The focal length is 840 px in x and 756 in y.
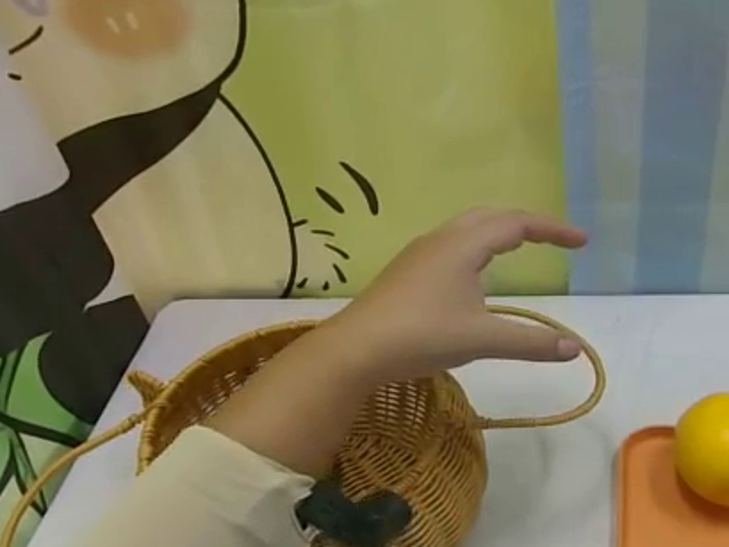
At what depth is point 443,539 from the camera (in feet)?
1.609

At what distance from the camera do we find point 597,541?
0.554 m

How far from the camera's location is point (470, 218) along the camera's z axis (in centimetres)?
47.5

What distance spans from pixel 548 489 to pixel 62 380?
1.441 feet

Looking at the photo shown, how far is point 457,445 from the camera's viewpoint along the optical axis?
0.499m

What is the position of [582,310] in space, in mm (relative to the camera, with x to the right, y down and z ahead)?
(199, 36, 751)

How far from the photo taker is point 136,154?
76.7cm

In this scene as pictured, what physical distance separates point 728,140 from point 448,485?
37.1 centimetres

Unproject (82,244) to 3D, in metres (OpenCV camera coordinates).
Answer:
(-0.247, -0.027, 0.762)

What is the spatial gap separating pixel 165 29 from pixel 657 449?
518mm

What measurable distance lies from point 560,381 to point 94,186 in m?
0.449

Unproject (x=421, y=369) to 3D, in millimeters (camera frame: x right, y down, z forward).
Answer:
(29, 55, 426)

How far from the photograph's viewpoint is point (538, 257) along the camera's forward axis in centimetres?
78.1

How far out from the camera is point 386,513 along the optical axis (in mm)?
417

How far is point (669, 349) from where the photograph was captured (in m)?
0.686

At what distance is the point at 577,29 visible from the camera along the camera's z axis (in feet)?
1.988
